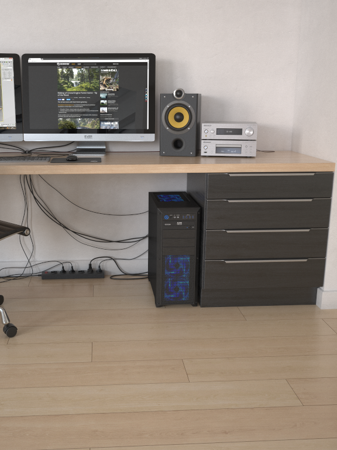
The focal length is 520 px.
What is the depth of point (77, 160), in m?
2.618
